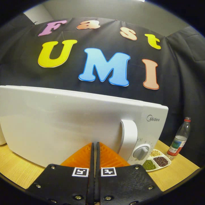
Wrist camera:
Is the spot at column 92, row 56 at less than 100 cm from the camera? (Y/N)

Y.

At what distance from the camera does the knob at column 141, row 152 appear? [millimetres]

145 mm.

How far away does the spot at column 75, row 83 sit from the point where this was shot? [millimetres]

591 mm.

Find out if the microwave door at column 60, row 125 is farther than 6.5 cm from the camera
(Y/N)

Y.

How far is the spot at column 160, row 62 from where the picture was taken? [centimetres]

68 cm.

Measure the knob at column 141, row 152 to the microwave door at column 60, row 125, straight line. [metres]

0.16 m.

